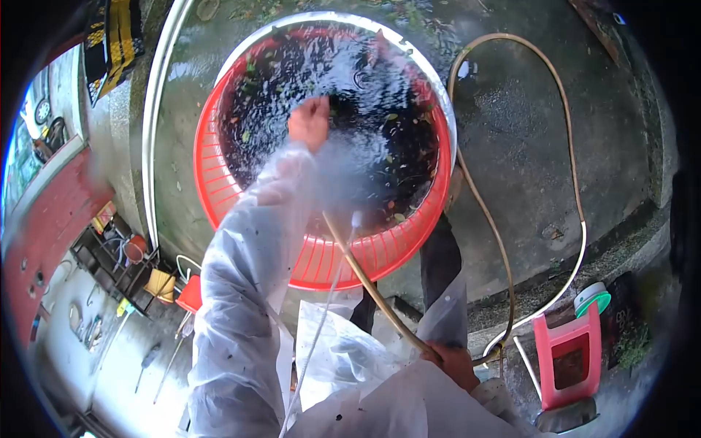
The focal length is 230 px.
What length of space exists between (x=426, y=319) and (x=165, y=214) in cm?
179.9

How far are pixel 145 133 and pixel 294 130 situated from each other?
1.179 m

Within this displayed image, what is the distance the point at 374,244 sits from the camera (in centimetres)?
63.9

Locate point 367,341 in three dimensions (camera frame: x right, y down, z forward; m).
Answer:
(0.055, 0.277, 0.488)

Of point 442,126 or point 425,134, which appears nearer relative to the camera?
point 442,126

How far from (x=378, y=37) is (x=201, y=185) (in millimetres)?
578

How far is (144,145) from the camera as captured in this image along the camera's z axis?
0.838 metres

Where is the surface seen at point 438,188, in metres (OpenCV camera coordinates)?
(0.210, -0.083, 0.468)

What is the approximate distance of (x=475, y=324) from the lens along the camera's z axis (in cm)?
92.2

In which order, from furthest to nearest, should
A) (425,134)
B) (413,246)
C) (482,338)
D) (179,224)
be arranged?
(179,224) > (482,338) > (413,246) > (425,134)

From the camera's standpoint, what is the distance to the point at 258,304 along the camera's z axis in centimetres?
25.6

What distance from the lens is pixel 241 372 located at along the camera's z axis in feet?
0.542

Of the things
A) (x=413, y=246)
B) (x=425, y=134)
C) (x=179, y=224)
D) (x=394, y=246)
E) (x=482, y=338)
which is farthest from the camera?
(x=179, y=224)

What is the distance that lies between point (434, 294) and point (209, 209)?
0.654 metres

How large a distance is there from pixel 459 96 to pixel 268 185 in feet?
1.758

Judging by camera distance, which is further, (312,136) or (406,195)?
(406,195)

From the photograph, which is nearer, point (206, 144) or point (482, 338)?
point (206, 144)

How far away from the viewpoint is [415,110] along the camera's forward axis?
0.394 metres

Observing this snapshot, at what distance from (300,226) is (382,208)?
0.296m

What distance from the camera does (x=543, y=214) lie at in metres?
0.595

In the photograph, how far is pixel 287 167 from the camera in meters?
0.320

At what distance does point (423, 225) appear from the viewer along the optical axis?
503 millimetres

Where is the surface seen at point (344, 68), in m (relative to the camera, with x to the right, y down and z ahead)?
(-0.001, -0.312, 0.365)
